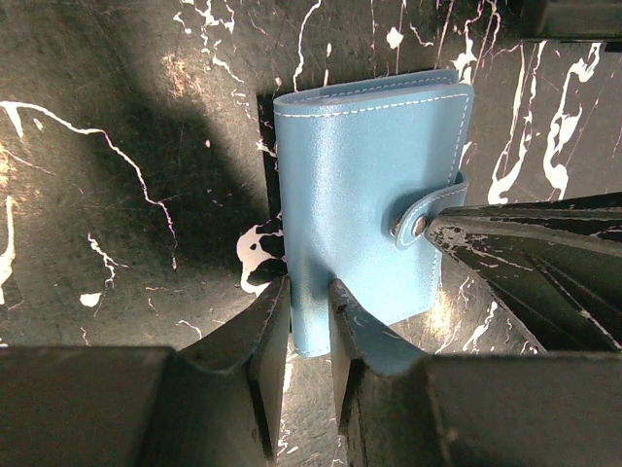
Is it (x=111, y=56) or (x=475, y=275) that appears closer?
(x=111, y=56)

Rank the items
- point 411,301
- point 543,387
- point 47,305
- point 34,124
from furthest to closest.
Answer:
point 411,301, point 47,305, point 34,124, point 543,387

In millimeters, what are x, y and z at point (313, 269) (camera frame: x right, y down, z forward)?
(0, 12, 140)

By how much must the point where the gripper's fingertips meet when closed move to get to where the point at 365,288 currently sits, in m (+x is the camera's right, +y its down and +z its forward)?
(0.024, 0.002, 0.008)

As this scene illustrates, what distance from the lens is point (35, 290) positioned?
0.115 m

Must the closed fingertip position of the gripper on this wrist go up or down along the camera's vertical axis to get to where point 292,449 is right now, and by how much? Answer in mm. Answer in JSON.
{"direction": "down", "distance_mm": 97}

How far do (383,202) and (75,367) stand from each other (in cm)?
11.8

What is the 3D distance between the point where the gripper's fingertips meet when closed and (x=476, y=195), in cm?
10.0

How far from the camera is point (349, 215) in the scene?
0.441 ft

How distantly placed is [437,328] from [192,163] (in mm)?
169

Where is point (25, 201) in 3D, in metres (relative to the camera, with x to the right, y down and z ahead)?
(-0.080, -0.010, 0.104)

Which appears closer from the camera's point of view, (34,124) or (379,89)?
(34,124)

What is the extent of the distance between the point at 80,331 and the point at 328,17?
13.2 cm

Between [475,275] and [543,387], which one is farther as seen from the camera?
[475,275]

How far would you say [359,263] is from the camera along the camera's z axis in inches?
5.83

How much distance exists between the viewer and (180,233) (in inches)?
5.03

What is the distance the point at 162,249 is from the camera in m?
0.127

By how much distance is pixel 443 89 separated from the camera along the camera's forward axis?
127mm

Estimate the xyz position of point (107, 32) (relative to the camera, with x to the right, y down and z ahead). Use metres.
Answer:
(-0.053, -0.053, 0.097)

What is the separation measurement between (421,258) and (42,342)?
14.3 cm

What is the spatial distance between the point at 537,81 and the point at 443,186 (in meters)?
0.078

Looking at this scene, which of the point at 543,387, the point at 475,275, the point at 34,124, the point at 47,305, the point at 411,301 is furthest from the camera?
the point at 411,301

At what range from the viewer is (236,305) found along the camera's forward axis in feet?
0.494

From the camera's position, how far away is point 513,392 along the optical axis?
0.104 ft

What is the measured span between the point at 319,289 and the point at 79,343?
0.281 ft

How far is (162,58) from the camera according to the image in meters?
0.105

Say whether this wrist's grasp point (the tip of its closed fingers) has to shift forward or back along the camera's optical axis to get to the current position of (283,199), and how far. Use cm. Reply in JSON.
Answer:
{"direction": "back", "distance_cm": 2.0}
